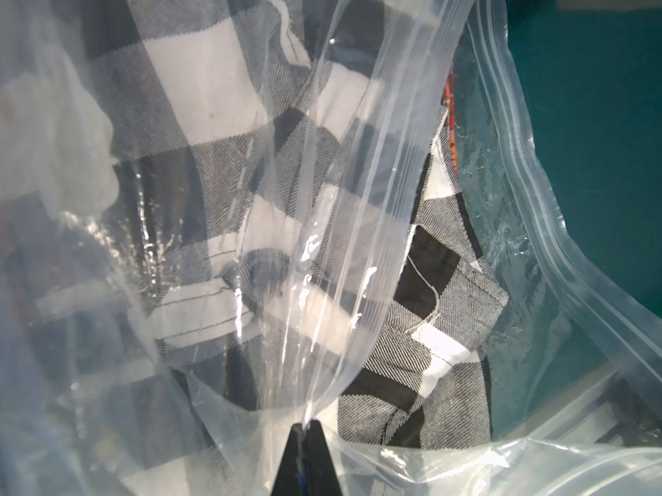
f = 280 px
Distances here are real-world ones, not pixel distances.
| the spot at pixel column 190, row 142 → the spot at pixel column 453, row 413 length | 18.8 cm |
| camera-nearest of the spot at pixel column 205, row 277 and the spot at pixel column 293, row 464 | the spot at pixel column 293, row 464 |
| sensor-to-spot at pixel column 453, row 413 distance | 16.4 cm |
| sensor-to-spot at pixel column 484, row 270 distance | 16.1 cm |
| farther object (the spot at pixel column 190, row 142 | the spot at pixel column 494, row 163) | the spot at pixel column 494, row 163 |
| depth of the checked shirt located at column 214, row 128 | 10.7 cm |
